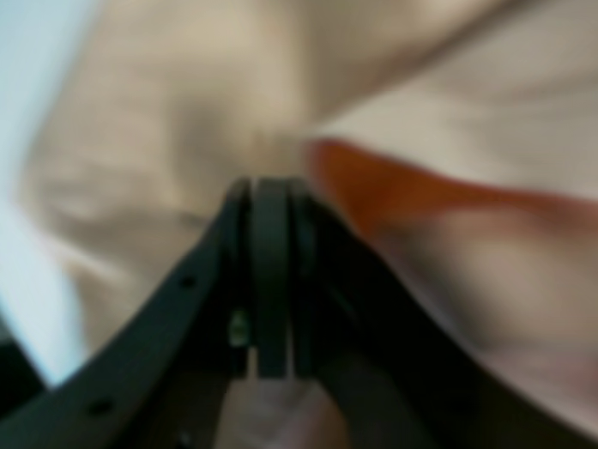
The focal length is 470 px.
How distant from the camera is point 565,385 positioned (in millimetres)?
130

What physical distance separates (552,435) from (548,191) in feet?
0.300

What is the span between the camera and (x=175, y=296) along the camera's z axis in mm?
79

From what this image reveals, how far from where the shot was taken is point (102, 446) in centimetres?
5.0

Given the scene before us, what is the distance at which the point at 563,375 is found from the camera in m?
0.130

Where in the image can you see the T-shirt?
(547,99)

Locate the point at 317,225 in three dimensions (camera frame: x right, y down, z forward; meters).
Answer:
(0.004, 0.000, 0.098)

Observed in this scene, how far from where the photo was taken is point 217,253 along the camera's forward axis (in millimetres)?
91

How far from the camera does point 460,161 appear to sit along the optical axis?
136 mm

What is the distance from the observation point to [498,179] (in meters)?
0.134

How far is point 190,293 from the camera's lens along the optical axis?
0.263ft

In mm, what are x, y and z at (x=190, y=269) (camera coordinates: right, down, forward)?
(-20, 8, 87)

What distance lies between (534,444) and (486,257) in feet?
0.282
